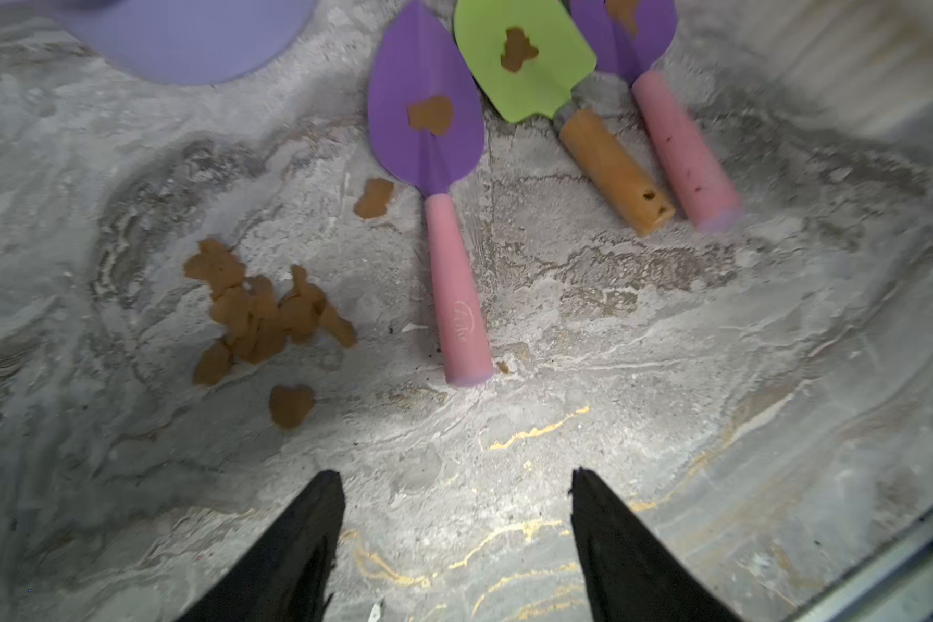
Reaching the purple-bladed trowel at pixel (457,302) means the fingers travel 0cm to the left, 0cm up and 10cm forward.
